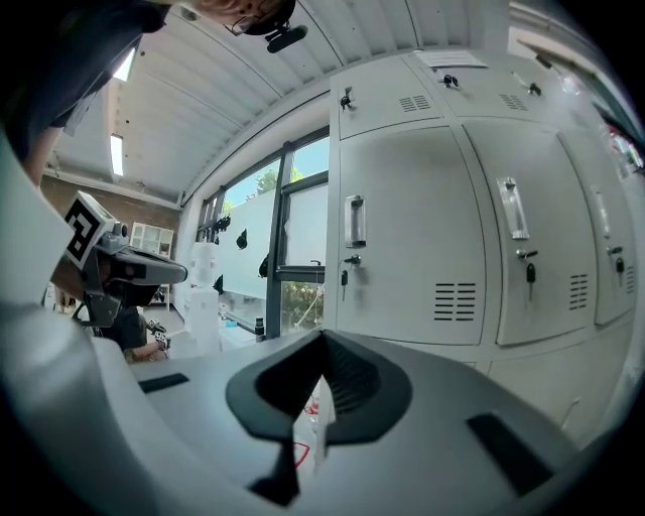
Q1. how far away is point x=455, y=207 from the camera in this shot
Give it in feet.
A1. about 0.6 feet

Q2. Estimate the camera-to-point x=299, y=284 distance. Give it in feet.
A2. about 4.2 feet

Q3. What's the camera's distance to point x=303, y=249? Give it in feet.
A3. about 4.2 feet

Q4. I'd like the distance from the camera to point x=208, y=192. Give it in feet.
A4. about 8.3 feet

